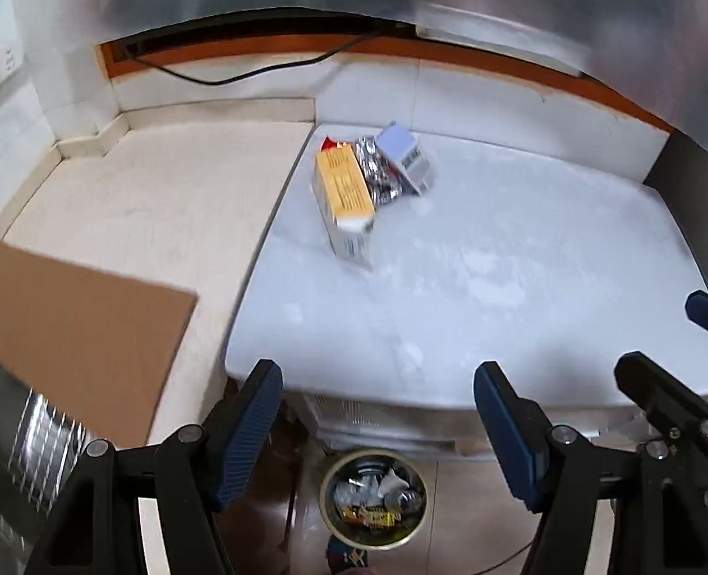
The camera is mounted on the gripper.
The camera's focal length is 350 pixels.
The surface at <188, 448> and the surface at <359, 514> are 85.0 centimetres apart.
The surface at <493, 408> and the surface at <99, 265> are 43.5 centimetres apart.
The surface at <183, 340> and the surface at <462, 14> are 46.4 centimetres apart.
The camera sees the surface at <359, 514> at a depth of 73.4 centimetres.
